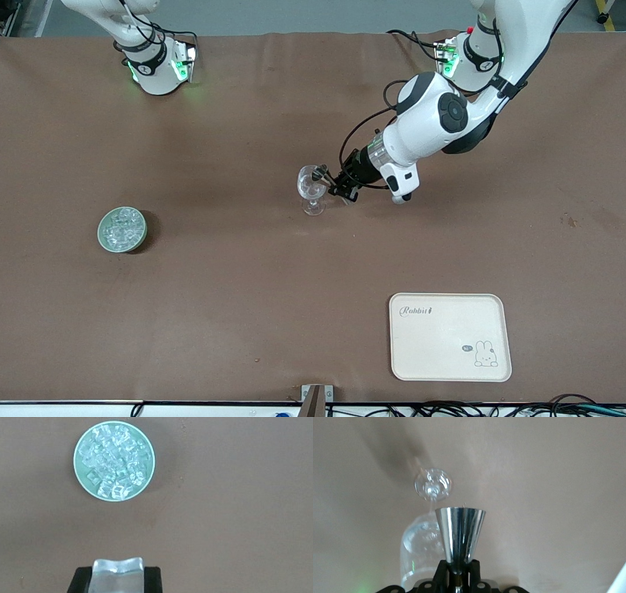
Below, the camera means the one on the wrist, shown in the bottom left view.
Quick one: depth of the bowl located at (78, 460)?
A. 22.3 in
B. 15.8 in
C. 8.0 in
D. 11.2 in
A. 22.3 in
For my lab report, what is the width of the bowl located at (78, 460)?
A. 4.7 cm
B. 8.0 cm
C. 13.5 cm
C. 13.5 cm
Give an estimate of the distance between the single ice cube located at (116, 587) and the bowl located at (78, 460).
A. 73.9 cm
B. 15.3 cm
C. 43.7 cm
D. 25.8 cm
C. 43.7 cm
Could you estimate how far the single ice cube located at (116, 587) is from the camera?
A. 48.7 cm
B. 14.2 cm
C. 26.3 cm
B. 14.2 cm
